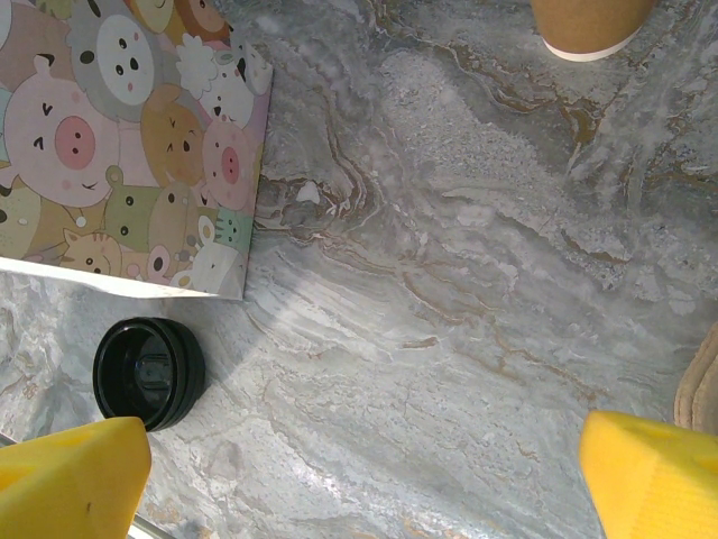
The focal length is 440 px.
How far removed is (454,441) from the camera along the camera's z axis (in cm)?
27.3

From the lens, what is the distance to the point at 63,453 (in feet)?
0.240

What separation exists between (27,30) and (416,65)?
0.786 feet

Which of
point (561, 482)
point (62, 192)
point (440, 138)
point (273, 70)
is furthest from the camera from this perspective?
point (273, 70)

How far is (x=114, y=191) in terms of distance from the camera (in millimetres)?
250

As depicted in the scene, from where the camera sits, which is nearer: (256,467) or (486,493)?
(486,493)

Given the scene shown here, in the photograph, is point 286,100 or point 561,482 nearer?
point 561,482

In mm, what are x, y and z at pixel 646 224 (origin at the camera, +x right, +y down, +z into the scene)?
(165, -26, 250)

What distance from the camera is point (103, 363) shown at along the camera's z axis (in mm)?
352

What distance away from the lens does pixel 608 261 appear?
0.835 feet

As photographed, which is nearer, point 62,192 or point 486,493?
point 62,192

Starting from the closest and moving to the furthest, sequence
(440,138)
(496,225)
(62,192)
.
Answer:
(62,192), (496,225), (440,138)

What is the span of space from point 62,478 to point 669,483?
3.79 inches

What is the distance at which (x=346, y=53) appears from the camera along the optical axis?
1.182 ft

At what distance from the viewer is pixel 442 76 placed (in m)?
0.320

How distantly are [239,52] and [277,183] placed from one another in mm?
109

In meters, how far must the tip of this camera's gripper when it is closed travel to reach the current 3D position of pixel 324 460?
0.236

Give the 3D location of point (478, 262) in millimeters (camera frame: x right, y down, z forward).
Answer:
(77, -5, 286)

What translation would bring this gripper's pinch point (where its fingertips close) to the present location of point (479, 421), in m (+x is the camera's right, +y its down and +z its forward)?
(0.072, 0.058, 0.176)

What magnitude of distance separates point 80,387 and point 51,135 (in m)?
0.300

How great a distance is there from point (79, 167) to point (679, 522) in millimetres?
274

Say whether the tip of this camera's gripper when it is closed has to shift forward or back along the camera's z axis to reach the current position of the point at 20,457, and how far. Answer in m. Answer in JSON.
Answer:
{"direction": "back", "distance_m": 0.021}

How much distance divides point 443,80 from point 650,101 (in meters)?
0.133

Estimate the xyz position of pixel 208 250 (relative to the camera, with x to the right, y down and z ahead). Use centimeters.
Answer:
(-11.2, -1.4, 32.1)

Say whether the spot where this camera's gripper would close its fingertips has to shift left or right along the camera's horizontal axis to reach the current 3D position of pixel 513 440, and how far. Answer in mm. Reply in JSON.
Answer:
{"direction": "right", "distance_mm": 90}

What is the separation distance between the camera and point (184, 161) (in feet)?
0.979

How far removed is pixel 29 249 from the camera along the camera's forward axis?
0.209 meters
